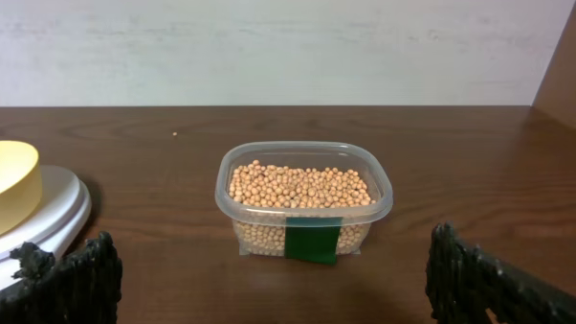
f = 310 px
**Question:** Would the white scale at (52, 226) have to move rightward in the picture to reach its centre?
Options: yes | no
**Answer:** yes

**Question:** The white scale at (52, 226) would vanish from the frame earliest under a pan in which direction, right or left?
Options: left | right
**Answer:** right

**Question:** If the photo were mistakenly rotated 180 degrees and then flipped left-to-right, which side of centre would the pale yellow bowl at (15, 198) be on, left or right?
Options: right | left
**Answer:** left

